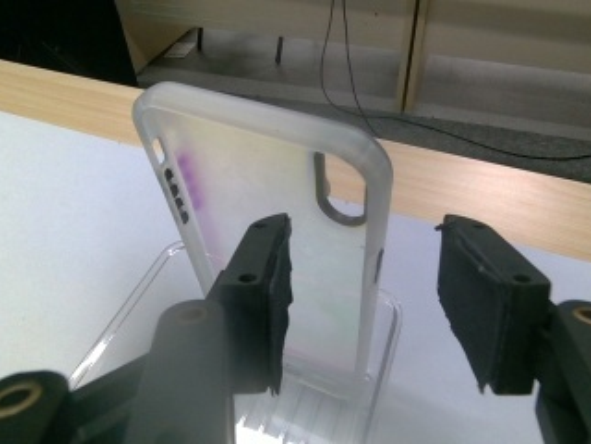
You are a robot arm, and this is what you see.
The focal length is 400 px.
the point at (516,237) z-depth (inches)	10.9
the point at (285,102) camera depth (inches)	63.1
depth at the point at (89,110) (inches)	16.6
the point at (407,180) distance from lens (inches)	12.7
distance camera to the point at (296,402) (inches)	7.6
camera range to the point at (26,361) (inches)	8.8
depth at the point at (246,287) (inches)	2.9
